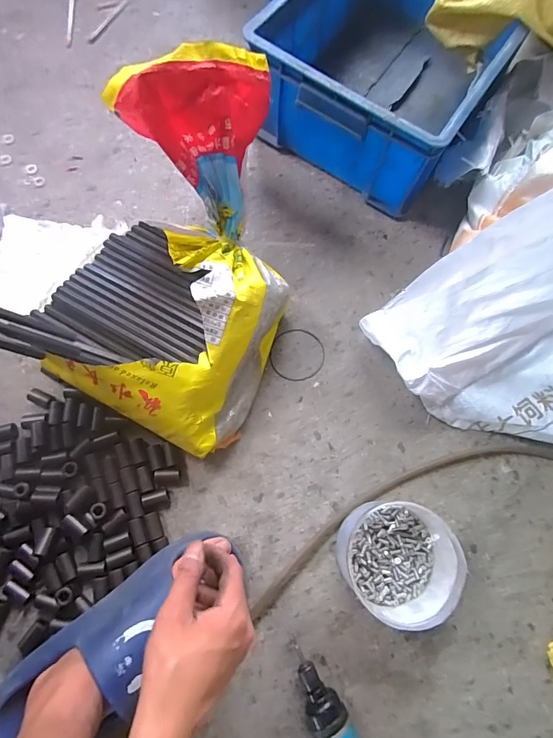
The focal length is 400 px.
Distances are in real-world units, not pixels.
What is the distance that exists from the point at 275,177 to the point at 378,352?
0.323 meters

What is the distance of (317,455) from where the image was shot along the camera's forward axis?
0.510 m

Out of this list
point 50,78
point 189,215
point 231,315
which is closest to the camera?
point 231,315

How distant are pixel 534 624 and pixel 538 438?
0.216m

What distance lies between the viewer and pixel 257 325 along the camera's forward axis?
462 millimetres

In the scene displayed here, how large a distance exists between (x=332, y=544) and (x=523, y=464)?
0.268 m

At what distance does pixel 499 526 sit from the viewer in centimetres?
49.6

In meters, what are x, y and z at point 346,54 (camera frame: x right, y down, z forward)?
(0.124, -0.554, 0.709)

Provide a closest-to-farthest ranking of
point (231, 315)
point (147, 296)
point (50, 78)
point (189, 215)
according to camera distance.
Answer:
point (231, 315) < point (147, 296) < point (189, 215) < point (50, 78)

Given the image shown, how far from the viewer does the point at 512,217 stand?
0.449m

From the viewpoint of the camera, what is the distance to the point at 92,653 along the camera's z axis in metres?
0.371

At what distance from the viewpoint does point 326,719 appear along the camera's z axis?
1.320ft

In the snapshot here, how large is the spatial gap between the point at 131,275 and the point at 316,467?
1.086 feet

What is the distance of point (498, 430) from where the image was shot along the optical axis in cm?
51.9

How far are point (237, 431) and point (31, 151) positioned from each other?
548 millimetres

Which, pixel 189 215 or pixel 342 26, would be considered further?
pixel 342 26

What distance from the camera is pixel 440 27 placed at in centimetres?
59.9

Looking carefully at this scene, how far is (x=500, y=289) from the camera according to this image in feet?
1.502

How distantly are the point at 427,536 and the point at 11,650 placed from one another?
0.484 meters

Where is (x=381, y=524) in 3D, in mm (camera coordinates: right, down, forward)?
(123, 181, 471)

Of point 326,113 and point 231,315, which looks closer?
point 231,315

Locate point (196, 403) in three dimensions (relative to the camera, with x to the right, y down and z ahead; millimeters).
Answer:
(-89, 38, 443)

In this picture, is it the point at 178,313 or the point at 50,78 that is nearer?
the point at 178,313
